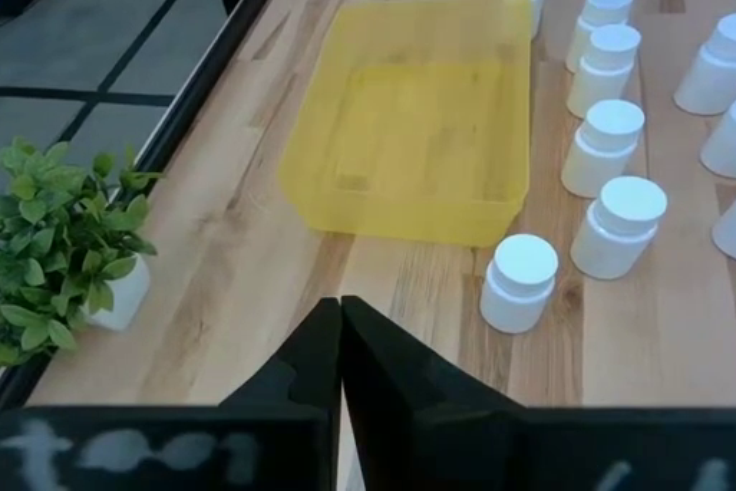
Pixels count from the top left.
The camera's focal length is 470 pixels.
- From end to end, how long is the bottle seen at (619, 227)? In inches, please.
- Physically, the bottle seen at (619, 227) is about 3.0 inches in length.
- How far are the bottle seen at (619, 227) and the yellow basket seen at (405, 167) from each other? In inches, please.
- The distance from the bottle seen at (619, 227) to the yellow basket seen at (405, 167) is 7.3 inches.
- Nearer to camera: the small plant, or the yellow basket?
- The small plant and the yellow basket differ in depth, and the closer of them is the small plant.
